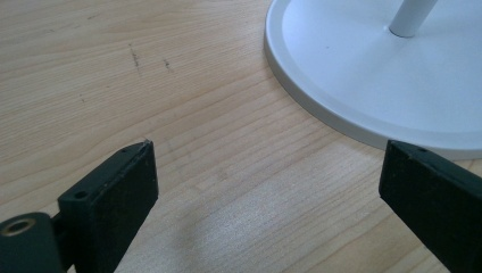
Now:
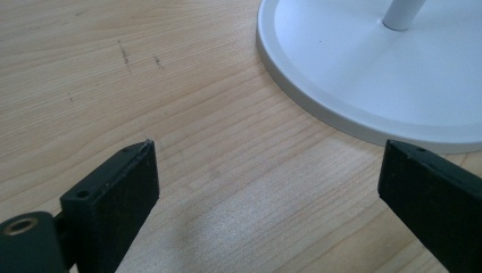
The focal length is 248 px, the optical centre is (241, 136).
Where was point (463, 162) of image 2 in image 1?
[469, 168]
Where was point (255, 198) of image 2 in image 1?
[261, 200]
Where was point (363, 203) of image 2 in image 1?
[368, 207]
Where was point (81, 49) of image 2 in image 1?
[93, 52]
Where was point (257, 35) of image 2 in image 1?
[265, 40]
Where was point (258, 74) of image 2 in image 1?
[266, 78]
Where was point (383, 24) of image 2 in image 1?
[390, 31]
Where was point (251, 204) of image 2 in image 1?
[258, 206]
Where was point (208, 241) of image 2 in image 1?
[215, 242]
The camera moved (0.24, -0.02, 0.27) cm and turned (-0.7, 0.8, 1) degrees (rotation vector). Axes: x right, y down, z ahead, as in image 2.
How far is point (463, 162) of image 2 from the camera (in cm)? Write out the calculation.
Same point in image 1: (469, 168)
Lens distortion: small
Corrected for the turn = (469, 168) rotated by (0.7, -0.8, -1) degrees = (463, 161)
Parallax in y = 161 - 162 = -1 px, too small to triangulate
Estimated depth ~ 13.8 cm
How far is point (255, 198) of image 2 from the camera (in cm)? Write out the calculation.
Same point in image 1: (261, 200)
Lens distortion: small
Corrected for the turn = (261, 200) rotated by (0.7, -0.8, -1) degrees = (259, 196)
Parallax in x = 259 - 255 = 4 px, too small to triangulate
Estimated depth ~ 13.1 cm
